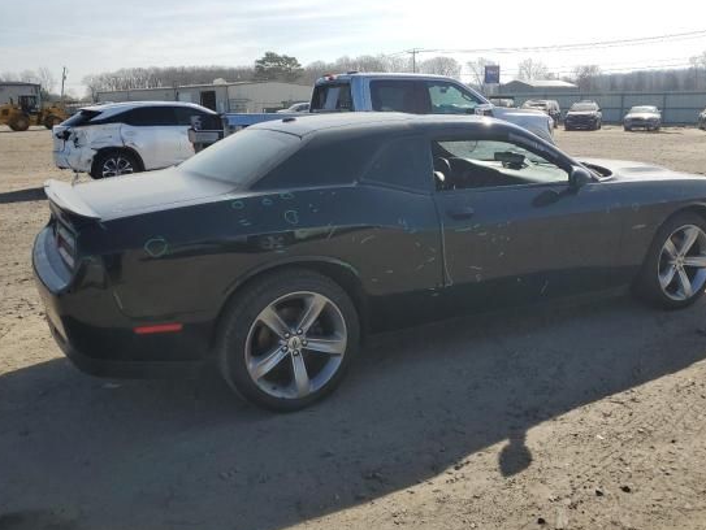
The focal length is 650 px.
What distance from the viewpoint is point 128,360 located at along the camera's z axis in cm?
321

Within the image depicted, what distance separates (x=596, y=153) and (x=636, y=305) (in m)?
16.4

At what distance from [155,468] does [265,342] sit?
83cm

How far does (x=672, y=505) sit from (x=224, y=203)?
8.17 ft

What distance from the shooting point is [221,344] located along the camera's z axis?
3.33 metres

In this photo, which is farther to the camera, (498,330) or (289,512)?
(498,330)

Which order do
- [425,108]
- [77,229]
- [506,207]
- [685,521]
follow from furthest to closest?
[425,108]
[506,207]
[77,229]
[685,521]

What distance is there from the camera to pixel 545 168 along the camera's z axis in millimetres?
4512

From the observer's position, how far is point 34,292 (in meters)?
5.62

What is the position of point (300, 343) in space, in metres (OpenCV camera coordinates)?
(-0.28, 0.42, 3.54)

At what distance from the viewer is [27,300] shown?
17.8 ft

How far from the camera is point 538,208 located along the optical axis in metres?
4.21

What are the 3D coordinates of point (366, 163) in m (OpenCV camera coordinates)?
(0.08, -0.60, 3.81)

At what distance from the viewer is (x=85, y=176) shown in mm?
13647

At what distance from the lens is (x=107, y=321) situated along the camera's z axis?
3.13 meters

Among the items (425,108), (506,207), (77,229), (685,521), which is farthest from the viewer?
(425,108)

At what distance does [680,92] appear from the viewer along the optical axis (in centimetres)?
4666

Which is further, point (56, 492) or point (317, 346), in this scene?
point (317, 346)

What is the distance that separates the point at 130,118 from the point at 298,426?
32.2ft

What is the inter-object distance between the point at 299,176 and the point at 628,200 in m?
2.42

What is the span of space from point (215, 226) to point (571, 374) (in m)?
2.29

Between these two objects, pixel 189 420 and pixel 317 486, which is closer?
pixel 317 486

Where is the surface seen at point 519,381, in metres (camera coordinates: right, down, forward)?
(0.99, 0.69, 3.88)
